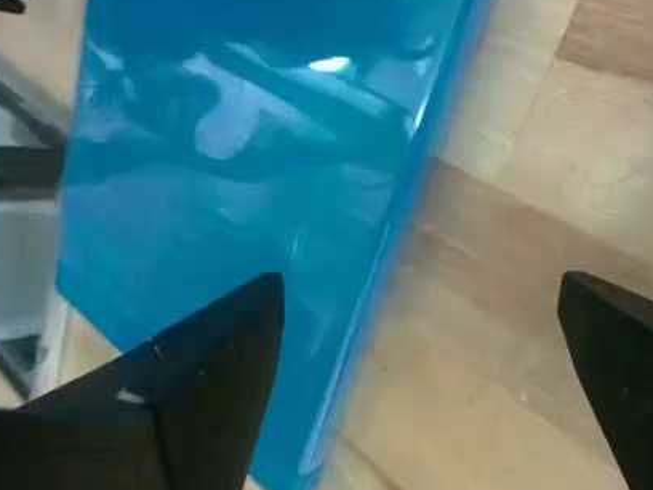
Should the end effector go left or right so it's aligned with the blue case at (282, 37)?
left
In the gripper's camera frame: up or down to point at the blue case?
up
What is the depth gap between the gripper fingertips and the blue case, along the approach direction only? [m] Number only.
0.051
